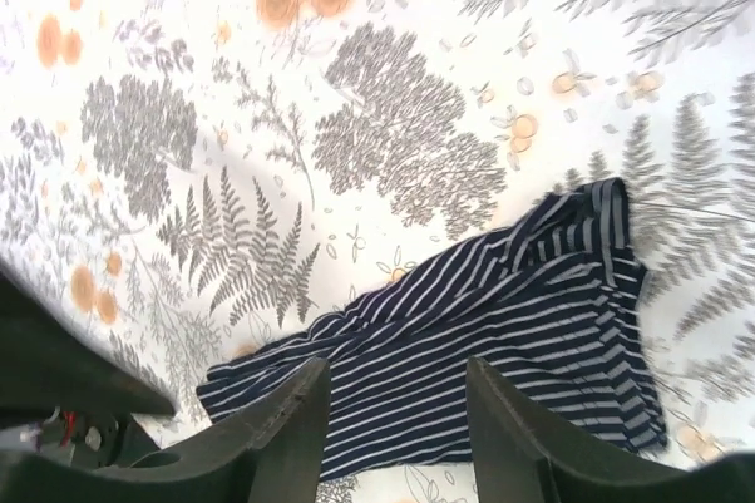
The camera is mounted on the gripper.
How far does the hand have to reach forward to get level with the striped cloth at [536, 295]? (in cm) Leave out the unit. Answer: 5.5
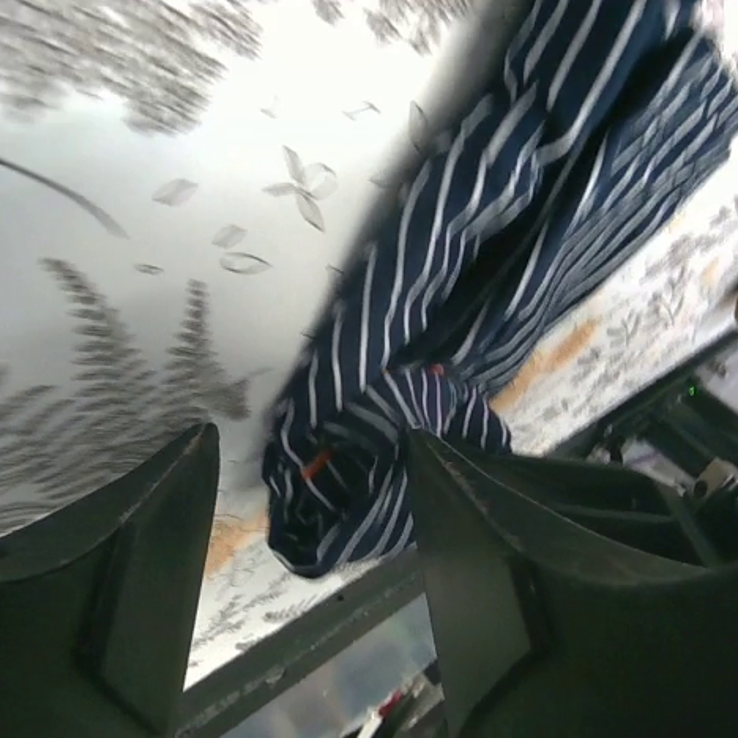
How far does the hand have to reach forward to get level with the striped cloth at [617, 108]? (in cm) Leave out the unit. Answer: 3.5
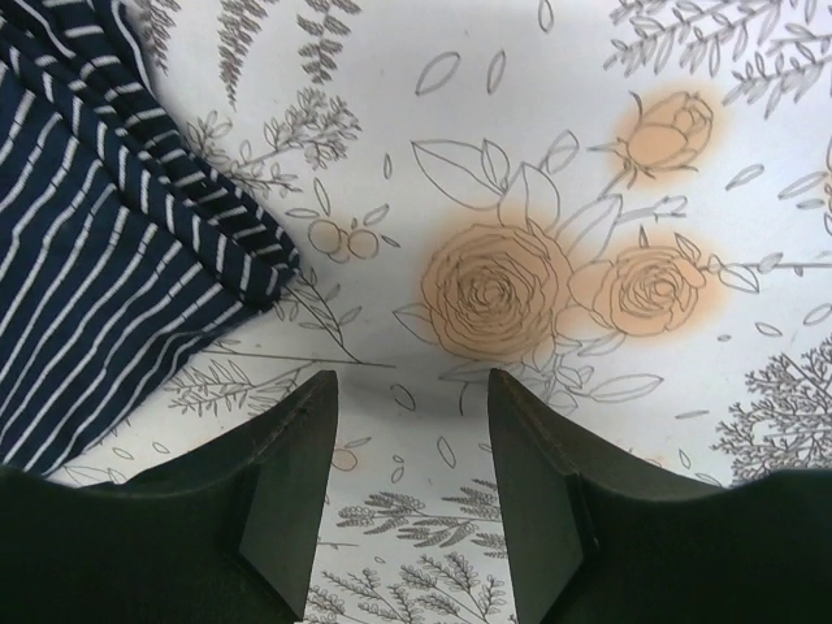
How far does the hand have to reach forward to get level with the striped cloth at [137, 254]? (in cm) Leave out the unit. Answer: 2.1
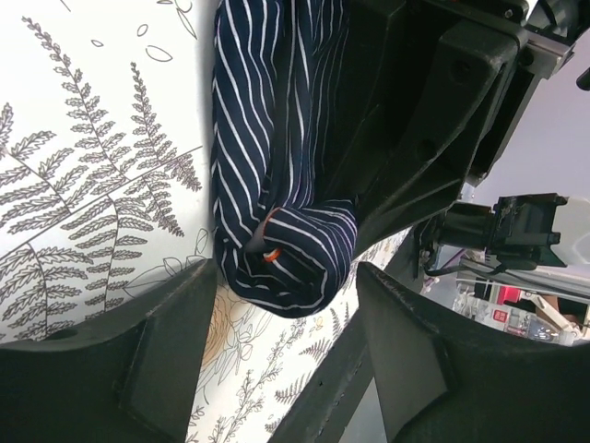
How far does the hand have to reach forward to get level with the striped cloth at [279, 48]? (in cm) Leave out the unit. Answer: 7.2
